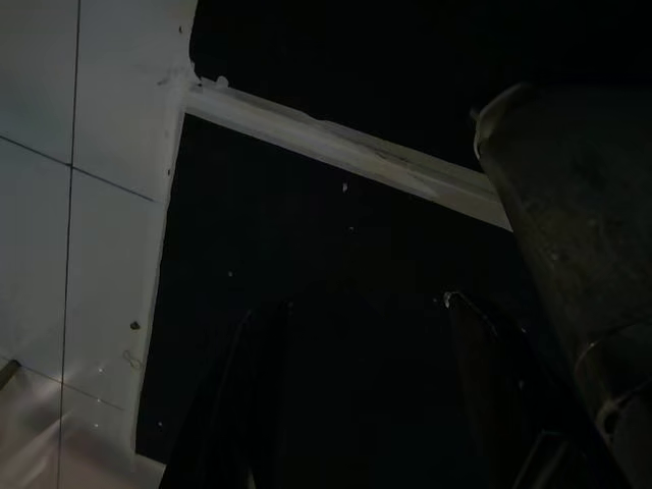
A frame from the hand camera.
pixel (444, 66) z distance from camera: 283 millimeters
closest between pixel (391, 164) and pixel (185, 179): pixel (391, 164)
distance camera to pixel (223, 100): 332 millimeters
